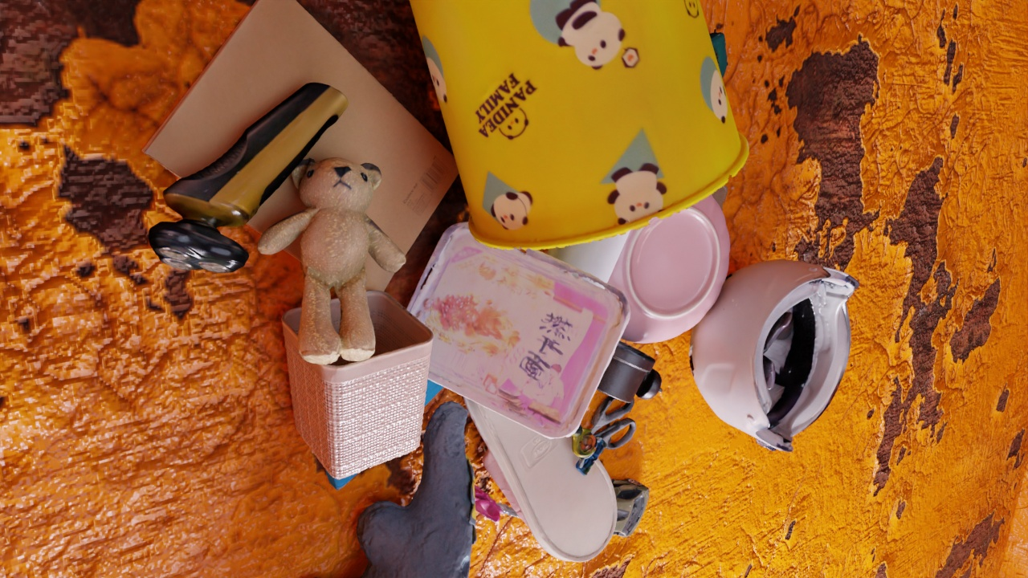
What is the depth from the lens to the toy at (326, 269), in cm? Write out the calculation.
Edge pixels: (331, 157), (331, 364)
Physical size across the view: about 14.5 cm
Apparent size = 364 - 157 = 207 px
Focal length: about 740 px
Distance = focal length * physical size / apparent size = 740 * 14.5 / 207 = 51.8 cm
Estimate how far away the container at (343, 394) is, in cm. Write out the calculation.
Edge pixels: (367, 291), (367, 468)
Physical size across the view: about 13.7 cm
Apparent size = 468 - 291 = 177 px
Distance = focal length * physical size / apparent size = 740 * 13.7 / 177 = 57.3 cm
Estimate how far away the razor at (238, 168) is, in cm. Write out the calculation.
Edge pixels: (308, 83), (184, 270)
Physical size across the view: about 15.2 cm
Apparent size = sqrt((308 - 184)^2 + (270 - 83)^2) = 224 px
Distance = focal length * physical size / apparent size = 740 * 15.2 / 224 = 50.2 cm
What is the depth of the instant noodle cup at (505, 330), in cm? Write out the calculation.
Edge pixels: (418, 283), (604, 372)
Physical size across the view: about 17.8 cm
Apparent size = sqrt((604 - 418)^2 + (372 - 283)^2) = 206 px
Distance = focal length * physical size / apparent size = 740 * 17.8 / 206 = 63.9 cm
